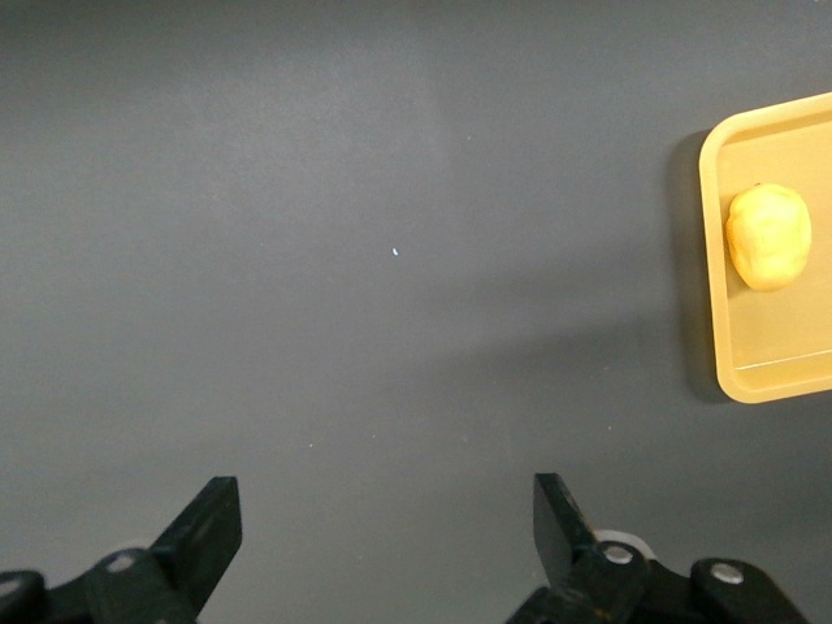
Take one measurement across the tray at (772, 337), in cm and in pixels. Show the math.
Real size ~ 26.2 cm
Opposite edges: (765, 108), (765, 401)
Apparent size = 401 - 108 = 293 px
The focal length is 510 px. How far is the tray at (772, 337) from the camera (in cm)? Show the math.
Distance from the camera = focal length * real size / apparent size = 510 * 26.2 / 293 = 45.6 cm
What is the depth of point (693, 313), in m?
0.481
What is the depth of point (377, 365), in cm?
50.0
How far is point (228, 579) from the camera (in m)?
0.567
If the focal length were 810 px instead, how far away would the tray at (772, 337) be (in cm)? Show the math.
Distance from the camera = focal length * real size / apparent size = 810 * 26.2 / 293 = 72.4 cm
